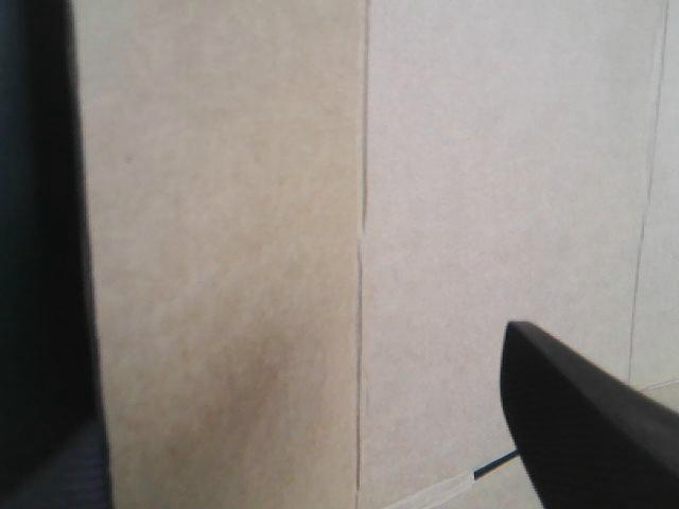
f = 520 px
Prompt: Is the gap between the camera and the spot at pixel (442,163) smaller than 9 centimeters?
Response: No

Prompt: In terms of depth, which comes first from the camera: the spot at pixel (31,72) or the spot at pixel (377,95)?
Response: The spot at pixel (31,72)

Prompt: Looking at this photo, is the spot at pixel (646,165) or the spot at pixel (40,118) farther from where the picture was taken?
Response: The spot at pixel (646,165)

